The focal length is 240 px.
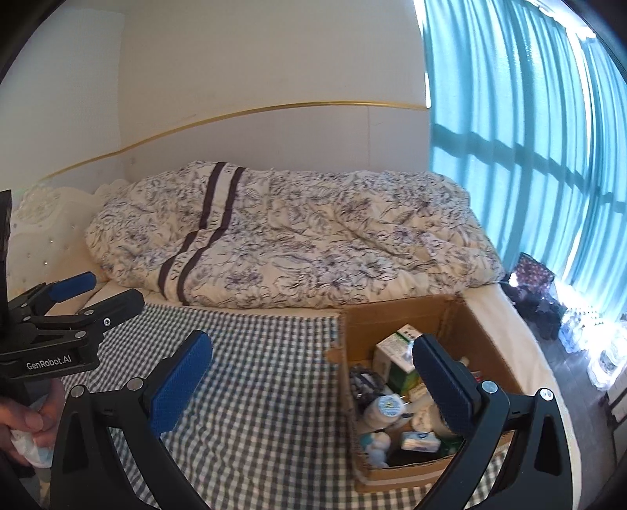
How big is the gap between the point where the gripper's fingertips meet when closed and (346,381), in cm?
18.0

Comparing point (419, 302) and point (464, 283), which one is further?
point (464, 283)

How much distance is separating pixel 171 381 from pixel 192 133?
152.3 cm

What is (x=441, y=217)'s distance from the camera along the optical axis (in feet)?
2.200

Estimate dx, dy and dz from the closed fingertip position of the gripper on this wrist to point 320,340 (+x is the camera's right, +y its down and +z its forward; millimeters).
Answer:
(15, 133, 387)

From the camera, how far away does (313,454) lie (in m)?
0.295

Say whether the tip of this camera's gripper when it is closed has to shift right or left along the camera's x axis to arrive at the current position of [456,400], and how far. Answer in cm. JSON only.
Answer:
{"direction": "right", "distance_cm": 5.1}

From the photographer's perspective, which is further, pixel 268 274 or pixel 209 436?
pixel 268 274

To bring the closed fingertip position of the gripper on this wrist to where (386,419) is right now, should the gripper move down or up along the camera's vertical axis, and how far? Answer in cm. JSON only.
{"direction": "down", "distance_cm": 16.6}

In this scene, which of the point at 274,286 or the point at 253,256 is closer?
the point at 274,286

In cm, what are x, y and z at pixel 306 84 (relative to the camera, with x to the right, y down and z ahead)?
(-3.6, -91.6, 98.9)

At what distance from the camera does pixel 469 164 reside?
1.116 m

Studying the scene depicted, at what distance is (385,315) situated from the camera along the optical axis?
1.286 feet

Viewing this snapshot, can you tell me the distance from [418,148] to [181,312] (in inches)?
50.30

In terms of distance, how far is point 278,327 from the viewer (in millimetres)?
562

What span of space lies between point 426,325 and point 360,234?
38.5 centimetres

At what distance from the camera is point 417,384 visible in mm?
367

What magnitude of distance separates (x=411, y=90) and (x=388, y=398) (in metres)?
1.308

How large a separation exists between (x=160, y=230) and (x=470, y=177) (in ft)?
5.364

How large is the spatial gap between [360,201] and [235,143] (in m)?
0.851

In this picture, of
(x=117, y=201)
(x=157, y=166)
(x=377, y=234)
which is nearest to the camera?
(x=377, y=234)

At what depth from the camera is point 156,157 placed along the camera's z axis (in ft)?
4.117

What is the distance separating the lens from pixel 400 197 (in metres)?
0.737

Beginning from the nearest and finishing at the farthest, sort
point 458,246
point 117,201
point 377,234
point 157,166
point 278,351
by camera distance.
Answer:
point 278,351 < point 458,246 < point 377,234 < point 117,201 < point 157,166

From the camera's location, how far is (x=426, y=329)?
0.415m

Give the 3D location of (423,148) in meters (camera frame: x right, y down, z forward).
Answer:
(0.580, -0.603, 1.072)

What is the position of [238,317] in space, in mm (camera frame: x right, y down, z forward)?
(-196, 140, 601)
